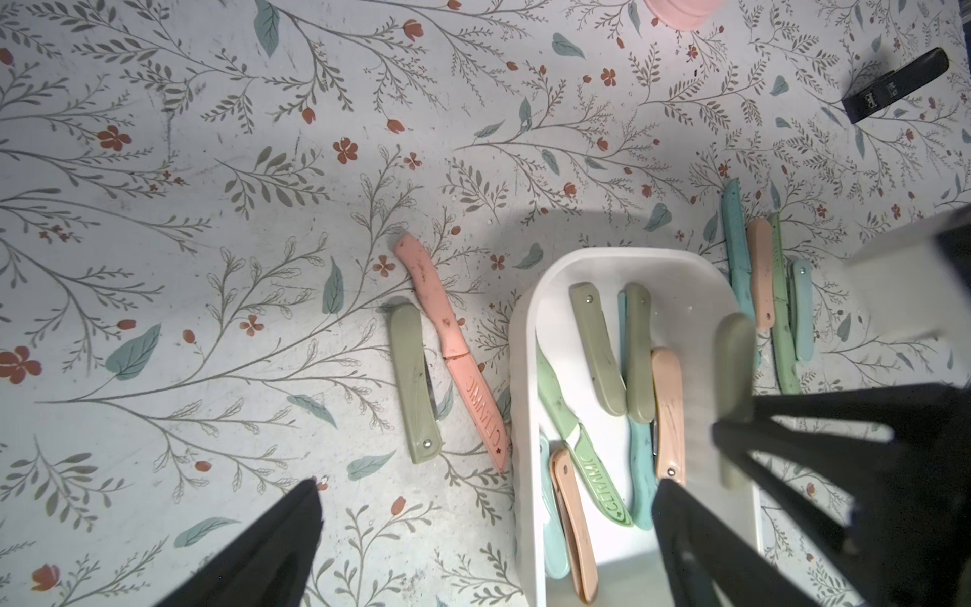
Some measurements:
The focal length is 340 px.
gripper lateral delta to the olive folded knife at (411, 383): left 0.048 m
distance, fingertips to the pink knife at (452, 362): 0.145 m
